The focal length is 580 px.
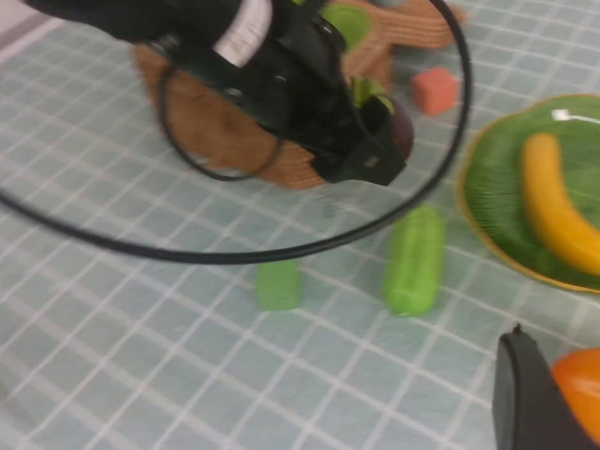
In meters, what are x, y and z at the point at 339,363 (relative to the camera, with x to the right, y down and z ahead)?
(0.033, 0.115, 0.477)

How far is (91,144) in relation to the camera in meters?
0.742

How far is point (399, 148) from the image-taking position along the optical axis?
34.3 centimetres

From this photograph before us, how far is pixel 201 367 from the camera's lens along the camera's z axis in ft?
1.636

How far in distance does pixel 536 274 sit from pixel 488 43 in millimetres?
403

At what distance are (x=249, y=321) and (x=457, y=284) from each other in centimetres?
18.9

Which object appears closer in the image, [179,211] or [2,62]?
[179,211]

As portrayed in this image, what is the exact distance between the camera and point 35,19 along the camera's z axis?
1095mm

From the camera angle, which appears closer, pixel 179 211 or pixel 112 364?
pixel 112 364

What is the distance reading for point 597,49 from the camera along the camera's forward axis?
0.696 m

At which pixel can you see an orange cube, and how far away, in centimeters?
(436, 88), 64.7 centimeters

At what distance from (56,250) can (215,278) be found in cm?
18.3

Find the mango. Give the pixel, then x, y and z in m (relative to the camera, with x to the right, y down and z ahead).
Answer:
(585, 384), at (0.191, 0.107, 0.372)

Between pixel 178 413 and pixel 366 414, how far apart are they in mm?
152

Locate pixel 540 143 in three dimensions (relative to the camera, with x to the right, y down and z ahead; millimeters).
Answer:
(231, -79, 542)

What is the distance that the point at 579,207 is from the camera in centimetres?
54.0

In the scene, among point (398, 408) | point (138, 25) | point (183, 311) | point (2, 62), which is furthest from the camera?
point (2, 62)

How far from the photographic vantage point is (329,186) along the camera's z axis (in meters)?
0.618

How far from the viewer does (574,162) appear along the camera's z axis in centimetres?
57.9
